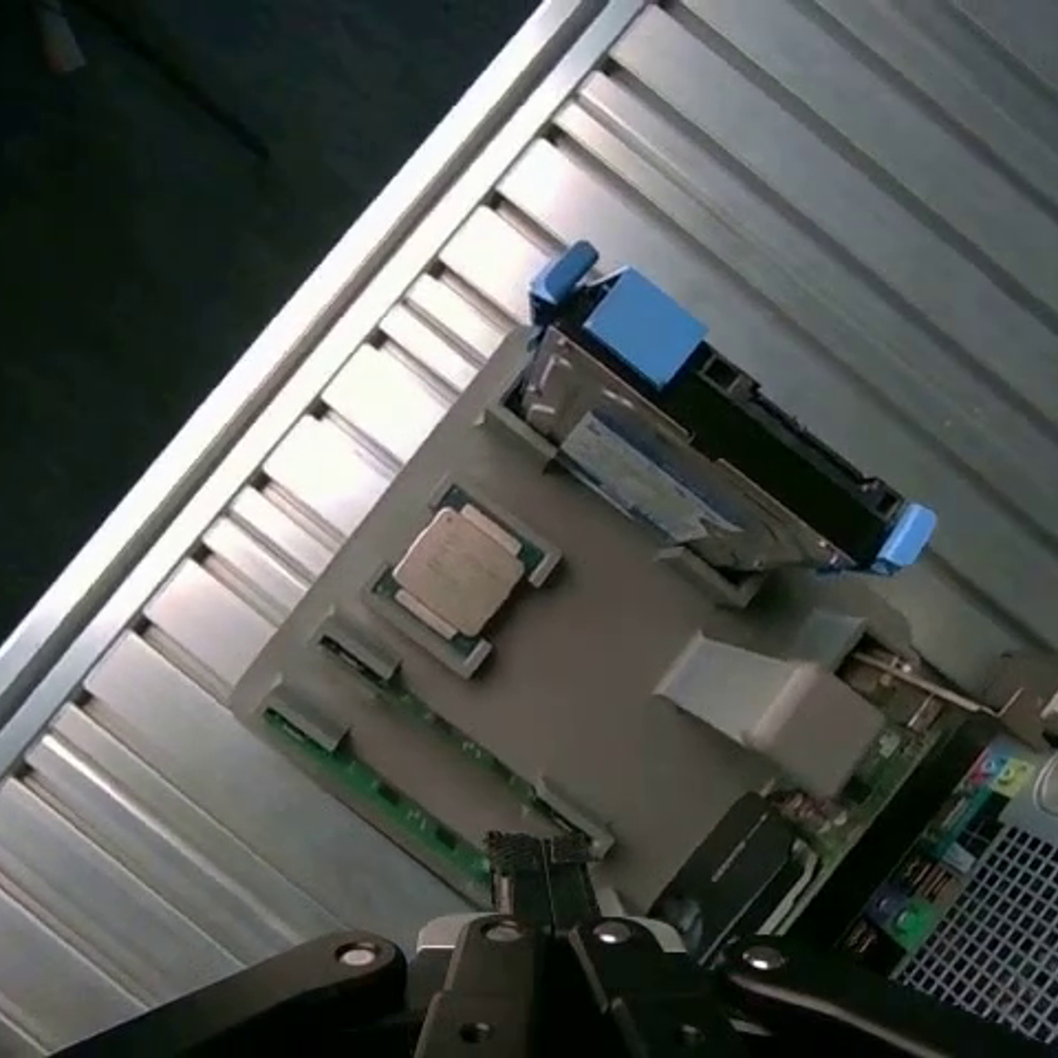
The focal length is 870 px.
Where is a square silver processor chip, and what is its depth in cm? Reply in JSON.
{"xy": [461, 571], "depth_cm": 35.3}
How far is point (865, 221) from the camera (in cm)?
38.9
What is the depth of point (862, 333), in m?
0.387
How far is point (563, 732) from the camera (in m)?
0.365
